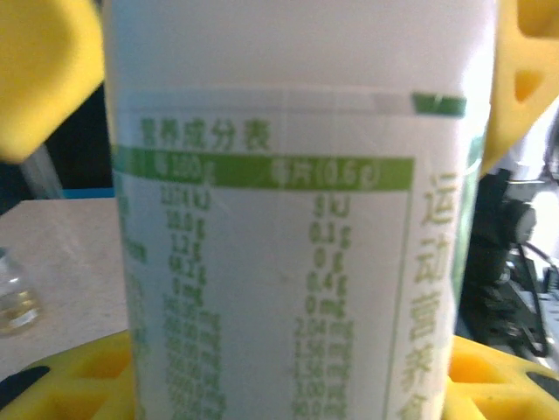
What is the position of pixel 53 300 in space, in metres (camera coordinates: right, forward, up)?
(-0.291, 0.434, -0.117)

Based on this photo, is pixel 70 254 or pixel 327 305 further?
pixel 70 254

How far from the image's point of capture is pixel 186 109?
4.2cm

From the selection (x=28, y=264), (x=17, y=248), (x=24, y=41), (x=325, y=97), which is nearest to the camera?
(x=325, y=97)

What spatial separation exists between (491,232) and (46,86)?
377mm

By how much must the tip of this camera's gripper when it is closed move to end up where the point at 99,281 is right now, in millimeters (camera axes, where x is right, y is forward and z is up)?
(-249, 370, -64)

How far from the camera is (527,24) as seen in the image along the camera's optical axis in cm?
6.3

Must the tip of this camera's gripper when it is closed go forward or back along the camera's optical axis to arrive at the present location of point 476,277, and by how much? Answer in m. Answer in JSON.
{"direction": "forward", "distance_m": 0.289}

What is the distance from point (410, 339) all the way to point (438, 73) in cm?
3.4

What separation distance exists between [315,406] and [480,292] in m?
0.414

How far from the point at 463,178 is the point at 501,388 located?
0.036 meters

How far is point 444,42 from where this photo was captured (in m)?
0.041

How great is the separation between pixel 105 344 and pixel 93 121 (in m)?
0.724

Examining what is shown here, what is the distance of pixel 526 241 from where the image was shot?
34.7cm

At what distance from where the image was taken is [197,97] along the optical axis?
41 mm

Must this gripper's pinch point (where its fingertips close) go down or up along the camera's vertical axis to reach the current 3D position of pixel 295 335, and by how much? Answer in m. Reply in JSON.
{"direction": "up", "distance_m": 0.019}

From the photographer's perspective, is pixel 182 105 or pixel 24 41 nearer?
pixel 182 105

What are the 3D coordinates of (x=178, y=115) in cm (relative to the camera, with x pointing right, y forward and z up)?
(-1.3, 4.2, 1.2)

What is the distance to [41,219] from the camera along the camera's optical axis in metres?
0.629

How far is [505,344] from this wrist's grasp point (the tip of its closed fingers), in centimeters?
34.1

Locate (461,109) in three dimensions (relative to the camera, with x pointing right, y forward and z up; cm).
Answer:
(2.3, 4.3, 1.3)

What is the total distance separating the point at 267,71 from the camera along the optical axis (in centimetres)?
3.9

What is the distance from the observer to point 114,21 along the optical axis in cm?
4.5

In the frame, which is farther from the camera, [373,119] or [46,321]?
[46,321]

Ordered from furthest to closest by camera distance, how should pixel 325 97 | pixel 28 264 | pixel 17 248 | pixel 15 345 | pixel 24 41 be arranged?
1. pixel 17 248
2. pixel 28 264
3. pixel 15 345
4. pixel 24 41
5. pixel 325 97

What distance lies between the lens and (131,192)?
4.8cm
